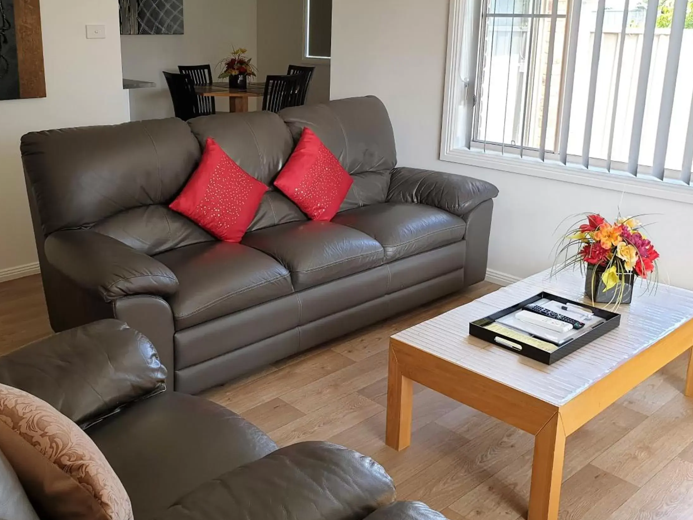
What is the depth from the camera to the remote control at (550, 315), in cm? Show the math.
Opposite edges: (526, 305), (583, 327)
Physical size across the line of sight: about 21.2 cm
Size in the image = sqrt((583 - 526)^2 + (327 - 305)^2) = 61 px
Focal length: about 710 px
Depth = focal length * physical size / size in the image = 710 * 21.2 / 61 = 246.8 cm
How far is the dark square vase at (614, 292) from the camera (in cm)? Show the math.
Opposite edges: (584, 284), (634, 284)
Physical size across the line of sight: about 18.0 cm
Size in the image = 634 - 584 = 50 px
Depth = focal length * physical size / size in the image = 710 * 18.0 / 50 = 255.6 cm
